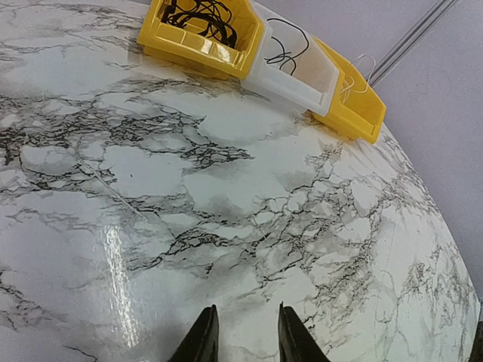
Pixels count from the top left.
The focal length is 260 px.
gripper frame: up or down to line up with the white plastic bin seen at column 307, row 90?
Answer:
up
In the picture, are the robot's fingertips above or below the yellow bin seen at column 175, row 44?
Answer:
below
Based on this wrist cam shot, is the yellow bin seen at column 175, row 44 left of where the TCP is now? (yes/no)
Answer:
yes
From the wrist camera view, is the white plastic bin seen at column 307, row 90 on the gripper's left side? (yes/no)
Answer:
no
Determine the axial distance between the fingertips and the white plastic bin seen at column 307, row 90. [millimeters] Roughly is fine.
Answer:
251 millimeters
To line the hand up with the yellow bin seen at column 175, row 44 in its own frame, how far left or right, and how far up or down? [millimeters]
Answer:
70 millimeters to the left; 122 millimeters up
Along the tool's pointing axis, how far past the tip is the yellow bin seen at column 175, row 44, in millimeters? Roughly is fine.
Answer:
188 millimeters
